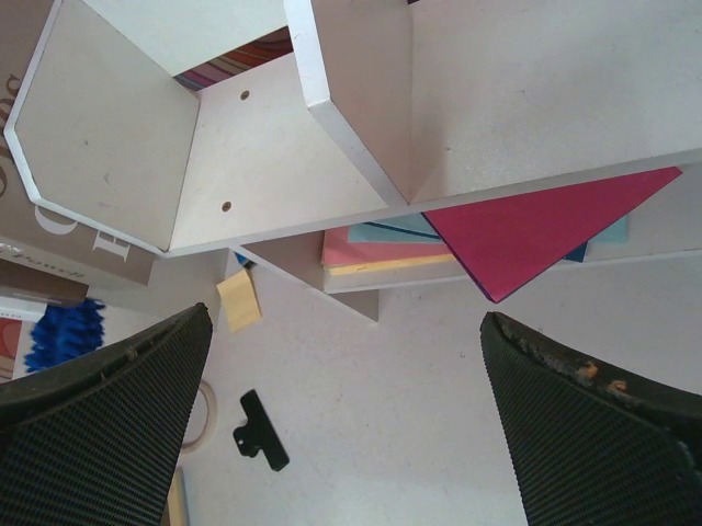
Input: Measure the pink folder @ 506,240 to the yellow sticky block @ 237,293, straight line.
(A) 0.39 m
(B) 1.69 m
(C) 0.82 m
(D) 0.19 m
Output: A
